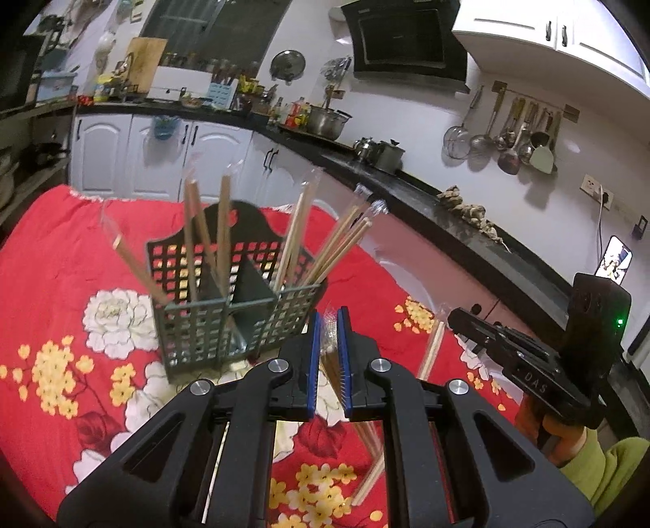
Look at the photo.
### Tell me the distance from the viewpoint to the spot at pixel 145,97. Give it in centimetres. Just the number.
124.9

### Depth to the spot at pixel 431,375, please. Give it in centimetres. Just the number.
33.5

### Would the spot at pixel 237,330 be more than 50 centimeters from the camera in this shot? Reply YES or NO.
NO

### Could you estimate how far the spot at pixel 167,358 is from the camera? Give it in centimetres. Just the number.
18.8

